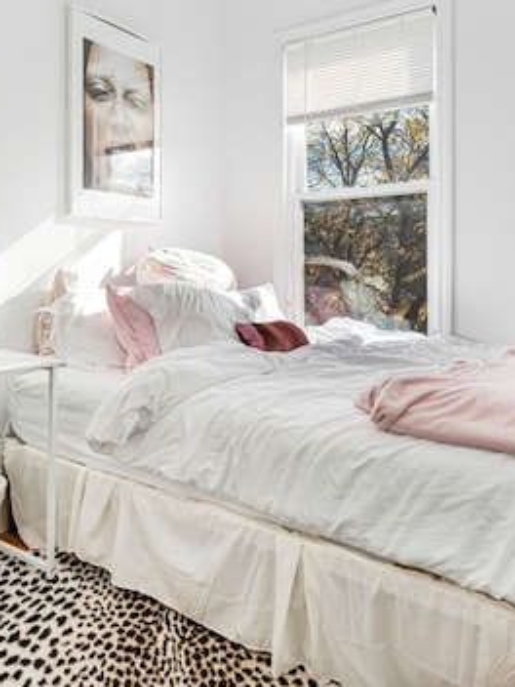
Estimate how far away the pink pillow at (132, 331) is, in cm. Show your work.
Opposite edges: (109, 283), (134, 367)
Actual size ≈ 33.6 cm
Size in pixels = √((134 - 109)² + (367 - 283)²) = 88 px
Focal length ≈ 600 px
Depth = focal length · actual size / size in pixels = 600 · 33.6 / 88 = 229.1 cm
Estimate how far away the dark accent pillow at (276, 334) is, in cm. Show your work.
Opposite edges: (238, 339), (306, 334)
Actual size ≈ 27.1 cm
Size in pixels = √((306 - 238)² + (339 - 334)²) = 68 px
Depth = focal length · actual size / size in pixels = 600 · 27.1 / 68 = 239.1 cm
